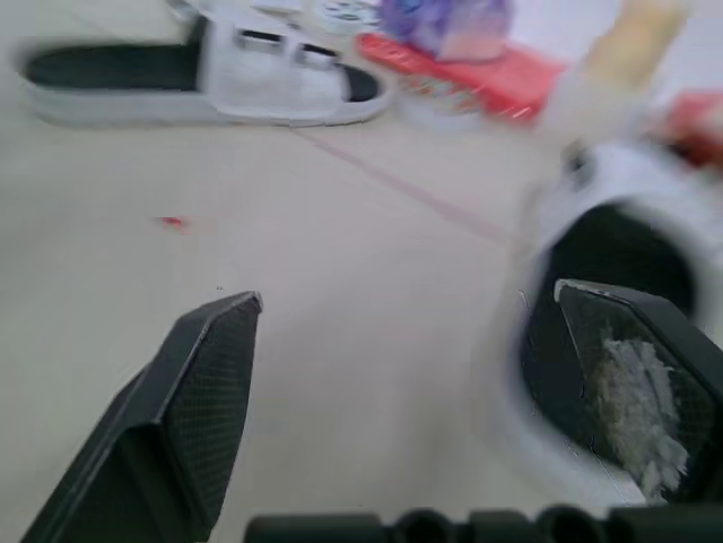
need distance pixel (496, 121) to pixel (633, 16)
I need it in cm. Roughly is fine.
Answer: 15 centimetres.
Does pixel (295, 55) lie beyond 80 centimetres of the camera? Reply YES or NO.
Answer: NO.
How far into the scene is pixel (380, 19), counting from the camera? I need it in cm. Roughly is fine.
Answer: 49 centimetres.
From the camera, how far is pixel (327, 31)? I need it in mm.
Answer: 533 millimetres.
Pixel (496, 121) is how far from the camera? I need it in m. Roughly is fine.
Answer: 0.44 metres.
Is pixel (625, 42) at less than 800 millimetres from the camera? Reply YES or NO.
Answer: YES.
